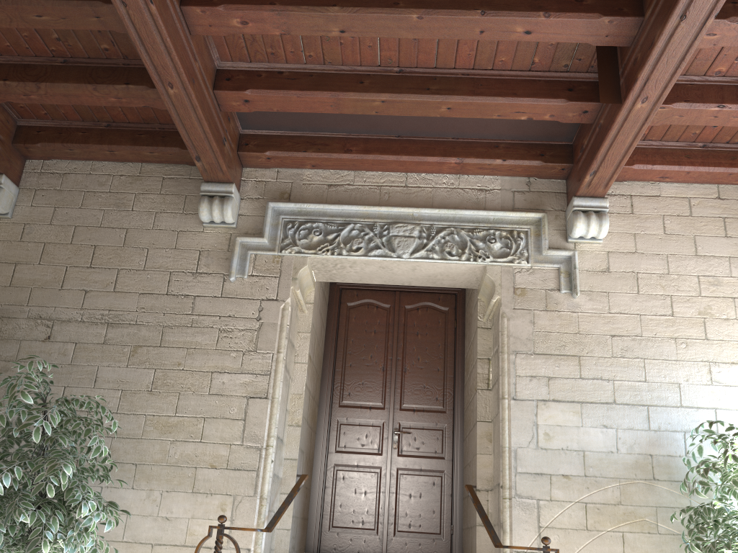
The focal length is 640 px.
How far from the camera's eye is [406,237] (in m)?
3.95

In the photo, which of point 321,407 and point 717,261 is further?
point 321,407

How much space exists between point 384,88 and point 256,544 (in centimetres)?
254

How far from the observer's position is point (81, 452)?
327 centimetres

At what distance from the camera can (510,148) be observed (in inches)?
156

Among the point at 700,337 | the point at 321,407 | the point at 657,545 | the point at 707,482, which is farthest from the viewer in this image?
the point at 321,407

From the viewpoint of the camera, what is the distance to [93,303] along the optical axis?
12.8 ft

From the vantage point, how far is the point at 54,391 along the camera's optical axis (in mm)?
3712

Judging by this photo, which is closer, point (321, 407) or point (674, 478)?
point (674, 478)

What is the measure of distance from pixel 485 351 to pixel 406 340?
3.28 ft

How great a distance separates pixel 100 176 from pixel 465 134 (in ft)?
7.86

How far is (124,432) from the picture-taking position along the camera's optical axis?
362 cm

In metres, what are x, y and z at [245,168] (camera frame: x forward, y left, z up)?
(4.20, 0.81, 0.91)

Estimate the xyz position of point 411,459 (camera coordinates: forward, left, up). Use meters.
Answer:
(4.68, -0.31, -1.12)

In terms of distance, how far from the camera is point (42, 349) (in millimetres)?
3804

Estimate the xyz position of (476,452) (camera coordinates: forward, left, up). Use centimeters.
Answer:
(394, -66, -90)

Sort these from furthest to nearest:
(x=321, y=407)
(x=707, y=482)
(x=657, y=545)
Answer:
(x=321, y=407)
(x=657, y=545)
(x=707, y=482)

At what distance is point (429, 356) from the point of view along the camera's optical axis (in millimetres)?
4951

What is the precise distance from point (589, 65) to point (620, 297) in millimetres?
1335

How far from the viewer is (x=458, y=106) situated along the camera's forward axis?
3469 mm

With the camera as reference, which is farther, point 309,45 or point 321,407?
point 321,407

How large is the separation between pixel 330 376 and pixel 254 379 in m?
1.25

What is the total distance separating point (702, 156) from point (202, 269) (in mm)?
3146
